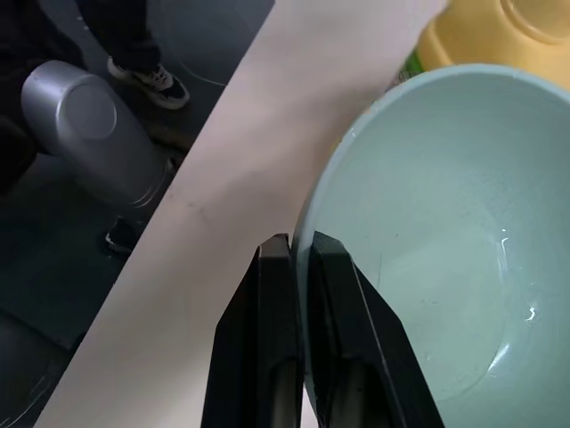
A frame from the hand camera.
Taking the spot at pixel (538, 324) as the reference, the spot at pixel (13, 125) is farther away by 7.5 inches.
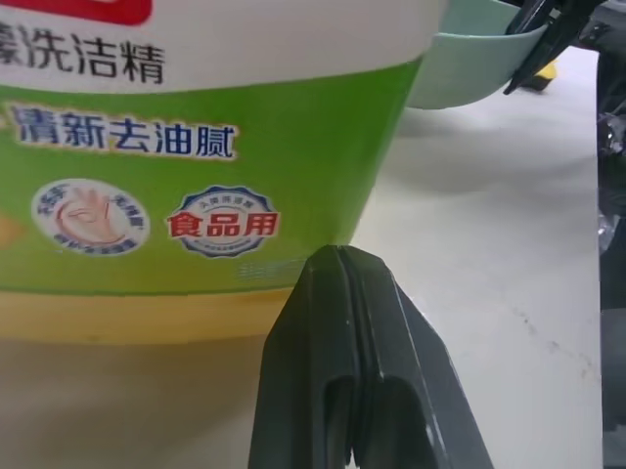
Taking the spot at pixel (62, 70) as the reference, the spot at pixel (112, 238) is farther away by 0.9 inches.
